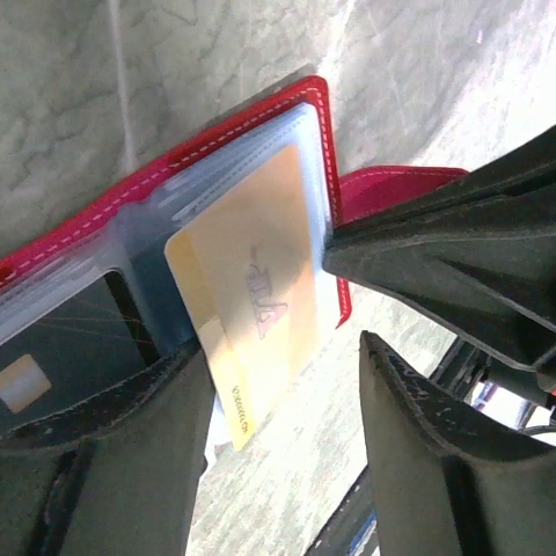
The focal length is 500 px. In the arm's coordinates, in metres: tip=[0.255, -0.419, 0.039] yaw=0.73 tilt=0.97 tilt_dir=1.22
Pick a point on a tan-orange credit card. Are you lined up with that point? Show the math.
Tan-orange credit card: pixel (239, 254)
Where the gripper would land if lowered vertically: (264, 328)
Gap right in the picture ≈ -0.007 m
Gap up in the picture ≈ 0.028 m
Picture right, in the arm's axes = (cos(yaw), sin(yaw)) = (cos(0.73), sin(0.73)) = (0.745, 0.667)
Picture up, in the arm's axes = (-sin(yaw), cos(yaw)) = (-0.667, 0.745)
Move = gap right × picture right + gap up × picture up = -0.007 × (0.745, 0.667) + 0.028 × (-0.667, 0.745) = (-0.024, 0.016) m
New position = tip + move = (0.255, -0.419) + (-0.024, 0.016) = (0.231, -0.403) m
Length of the move = √((-0.024)² + 0.016²) = 0.029 m
Lined up (within 0.02 m)? 0.029 ≥ 0.02, so no
